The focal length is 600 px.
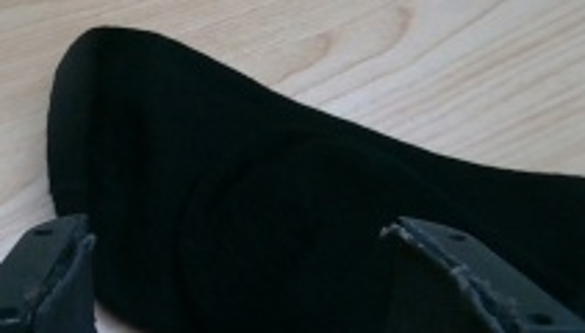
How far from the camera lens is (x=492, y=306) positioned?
79mm

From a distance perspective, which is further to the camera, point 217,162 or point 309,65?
point 309,65

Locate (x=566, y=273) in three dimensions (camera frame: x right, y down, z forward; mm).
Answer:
(71, 29, 172)

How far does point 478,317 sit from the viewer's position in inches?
3.12

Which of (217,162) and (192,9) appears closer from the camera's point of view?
(217,162)

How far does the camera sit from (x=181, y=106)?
0.166 meters

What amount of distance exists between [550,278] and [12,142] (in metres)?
0.144

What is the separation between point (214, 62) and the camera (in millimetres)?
180

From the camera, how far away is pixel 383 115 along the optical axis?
193 millimetres

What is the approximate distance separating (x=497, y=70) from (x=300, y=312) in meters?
0.122

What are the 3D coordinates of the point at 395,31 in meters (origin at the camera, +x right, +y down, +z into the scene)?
(0.032, -0.044, 0.215)

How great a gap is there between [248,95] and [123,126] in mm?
38

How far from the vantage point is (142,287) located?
132 mm

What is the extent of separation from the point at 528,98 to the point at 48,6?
0.510 ft

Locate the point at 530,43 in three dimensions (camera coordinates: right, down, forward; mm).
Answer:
(79, -41, 228)

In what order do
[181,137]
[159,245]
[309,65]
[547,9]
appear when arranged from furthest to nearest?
[547,9] → [309,65] → [181,137] → [159,245]

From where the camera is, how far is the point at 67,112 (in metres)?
0.157

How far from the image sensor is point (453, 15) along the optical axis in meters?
0.227

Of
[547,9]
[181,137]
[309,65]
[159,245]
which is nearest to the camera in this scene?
[159,245]

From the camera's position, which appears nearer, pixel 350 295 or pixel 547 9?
pixel 350 295

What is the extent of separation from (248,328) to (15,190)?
69 millimetres

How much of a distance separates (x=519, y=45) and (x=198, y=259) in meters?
0.145

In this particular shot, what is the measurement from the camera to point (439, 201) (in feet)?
0.562
